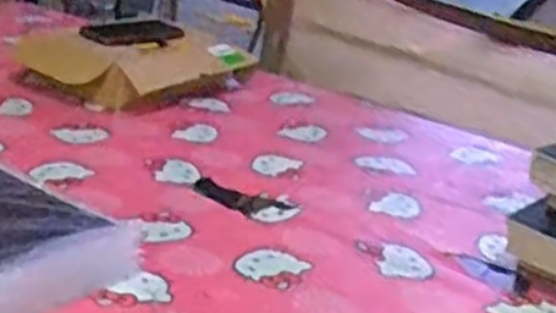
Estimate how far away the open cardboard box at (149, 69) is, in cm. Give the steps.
Opposite edges: (12, 54), (257, 63)
Actual size ≈ 39.5 cm
Size in pixels = sqrt((257 - 12)^2 + (63 - 54)^2) = 245 px
Focal length ≈ 930 px
Depth = focal length * actual size / size in pixels = 930 * 39.5 / 245 = 149.9 cm
